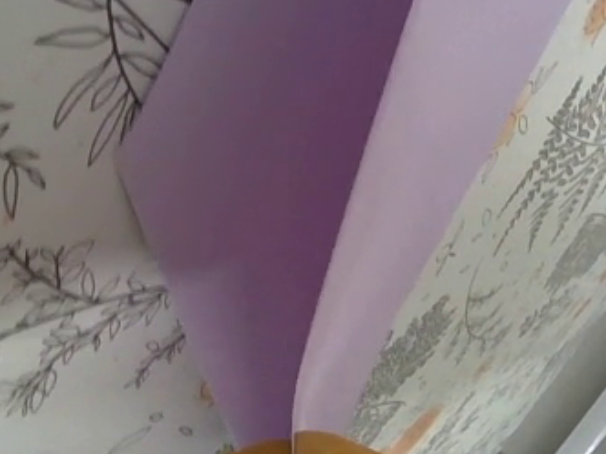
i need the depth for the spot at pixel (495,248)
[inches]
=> Estimated at 9.8 inches.
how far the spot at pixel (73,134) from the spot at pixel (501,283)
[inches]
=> Looks like 9.2 inches.
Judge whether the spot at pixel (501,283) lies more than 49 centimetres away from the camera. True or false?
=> False
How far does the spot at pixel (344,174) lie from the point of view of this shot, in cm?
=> It's roughly 9.3 centimetres from the lens.
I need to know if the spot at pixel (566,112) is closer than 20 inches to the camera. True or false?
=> True
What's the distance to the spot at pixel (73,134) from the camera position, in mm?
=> Its depth is about 83 millimetres.
